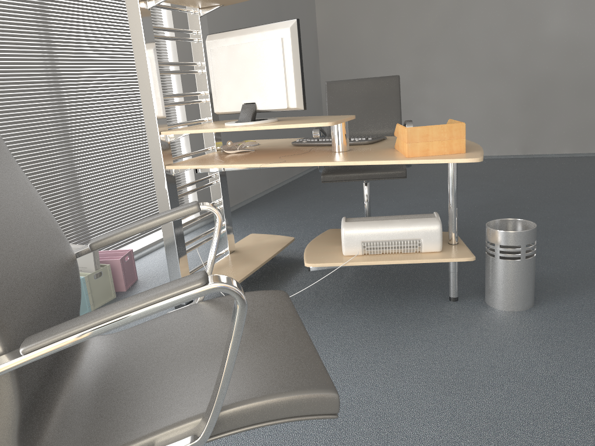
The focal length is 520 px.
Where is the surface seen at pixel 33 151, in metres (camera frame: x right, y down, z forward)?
(-1.44, -0.39, 2.82)

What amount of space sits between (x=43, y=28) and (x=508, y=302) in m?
2.81

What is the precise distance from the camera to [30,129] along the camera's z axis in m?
2.80

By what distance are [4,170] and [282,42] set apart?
141cm

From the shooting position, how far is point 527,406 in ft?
5.34

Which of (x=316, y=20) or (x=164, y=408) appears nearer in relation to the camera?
(x=164, y=408)

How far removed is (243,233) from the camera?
12.7 feet

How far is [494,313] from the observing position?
7.41 feet

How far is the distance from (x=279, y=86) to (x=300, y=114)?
154 inches

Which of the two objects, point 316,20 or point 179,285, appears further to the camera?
point 316,20

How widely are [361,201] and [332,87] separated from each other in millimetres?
1407

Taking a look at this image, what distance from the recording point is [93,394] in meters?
1.01

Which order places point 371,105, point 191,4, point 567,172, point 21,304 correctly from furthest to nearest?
point 567,172, point 371,105, point 191,4, point 21,304

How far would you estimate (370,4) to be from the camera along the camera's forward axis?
620cm

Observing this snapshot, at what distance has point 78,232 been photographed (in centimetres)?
312

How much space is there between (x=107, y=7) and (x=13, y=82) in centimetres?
92

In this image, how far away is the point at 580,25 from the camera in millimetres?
5452

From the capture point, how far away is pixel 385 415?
1.65m

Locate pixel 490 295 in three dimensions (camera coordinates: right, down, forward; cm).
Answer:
(87, 33, 232)

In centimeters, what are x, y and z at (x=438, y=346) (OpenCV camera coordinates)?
(56, 49, 203)

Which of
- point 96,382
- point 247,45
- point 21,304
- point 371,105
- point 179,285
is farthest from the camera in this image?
point 371,105

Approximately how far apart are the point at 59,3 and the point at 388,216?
2.26 metres

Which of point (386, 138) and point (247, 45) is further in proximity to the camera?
point (386, 138)
